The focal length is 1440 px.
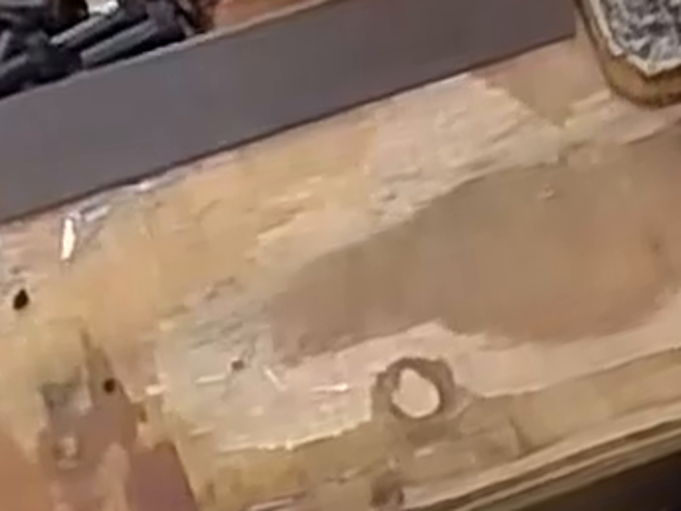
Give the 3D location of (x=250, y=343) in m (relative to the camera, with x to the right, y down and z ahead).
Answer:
(-0.028, 0.028, 0.466)

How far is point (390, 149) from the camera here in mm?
502

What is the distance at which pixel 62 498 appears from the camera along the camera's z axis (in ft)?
1.459

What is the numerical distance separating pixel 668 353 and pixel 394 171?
0.118m

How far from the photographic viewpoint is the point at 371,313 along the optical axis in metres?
0.464

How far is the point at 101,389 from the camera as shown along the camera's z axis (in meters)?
0.466

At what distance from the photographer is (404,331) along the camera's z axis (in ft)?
1.498

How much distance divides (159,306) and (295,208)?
0.056 m

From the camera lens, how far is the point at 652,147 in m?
0.480

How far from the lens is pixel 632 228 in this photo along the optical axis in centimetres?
46.3

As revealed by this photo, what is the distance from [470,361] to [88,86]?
0.565ft

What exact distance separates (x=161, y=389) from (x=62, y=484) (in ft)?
0.137

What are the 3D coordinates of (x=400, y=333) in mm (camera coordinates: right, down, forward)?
(19, 25, 456)

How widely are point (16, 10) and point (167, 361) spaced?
0.167m

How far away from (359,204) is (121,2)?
0.411ft

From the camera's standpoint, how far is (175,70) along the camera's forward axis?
1.713 feet

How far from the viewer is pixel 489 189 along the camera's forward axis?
48.4cm

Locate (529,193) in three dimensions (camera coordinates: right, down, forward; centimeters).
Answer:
(6.3, -2.1, 47.9)
